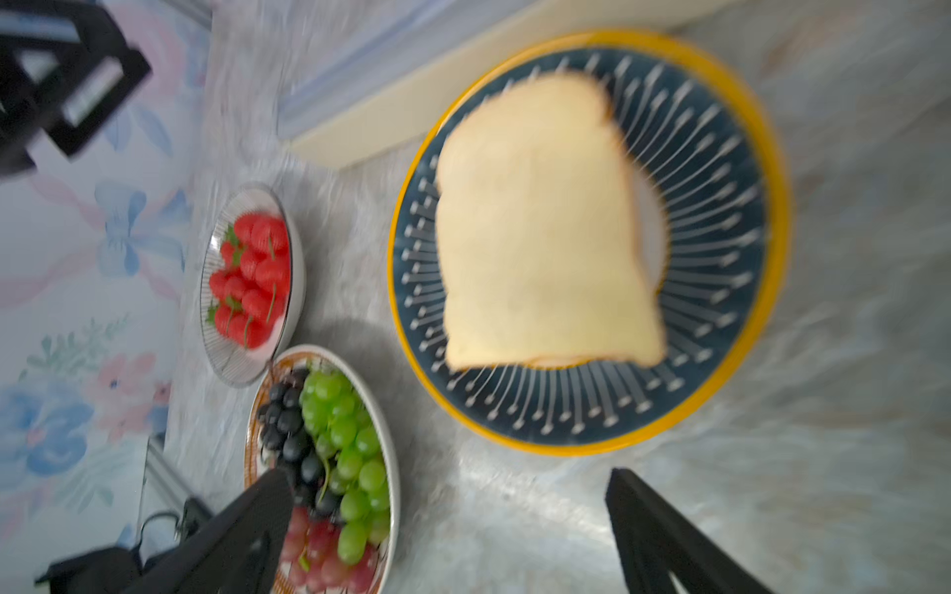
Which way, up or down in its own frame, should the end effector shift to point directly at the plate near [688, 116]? You'd move up.
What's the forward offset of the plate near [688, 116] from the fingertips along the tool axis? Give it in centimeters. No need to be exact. The plate near [688, 116] is 11 cm ahead.
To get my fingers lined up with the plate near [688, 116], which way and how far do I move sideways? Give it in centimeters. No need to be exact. 11 cm right, roughly.
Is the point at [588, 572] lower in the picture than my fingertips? Yes.
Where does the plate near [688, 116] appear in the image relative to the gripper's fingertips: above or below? In the image, the plate near [688, 116] is above the gripper's fingertips.
